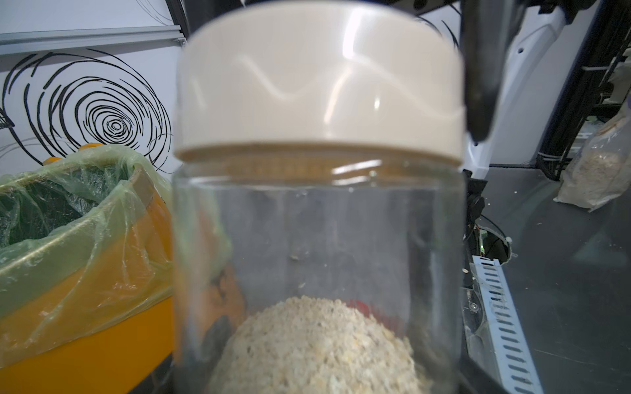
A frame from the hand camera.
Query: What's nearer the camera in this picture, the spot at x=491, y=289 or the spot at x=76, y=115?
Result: the spot at x=491, y=289
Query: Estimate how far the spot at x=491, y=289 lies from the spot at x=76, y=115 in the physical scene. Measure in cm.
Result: 91.0 cm
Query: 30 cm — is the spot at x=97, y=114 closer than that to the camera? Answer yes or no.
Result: no
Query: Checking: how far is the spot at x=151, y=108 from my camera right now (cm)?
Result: 66.0 cm
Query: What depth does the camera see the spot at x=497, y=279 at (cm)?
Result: 35.8 cm
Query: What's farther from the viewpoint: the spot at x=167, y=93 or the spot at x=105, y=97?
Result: the spot at x=167, y=93
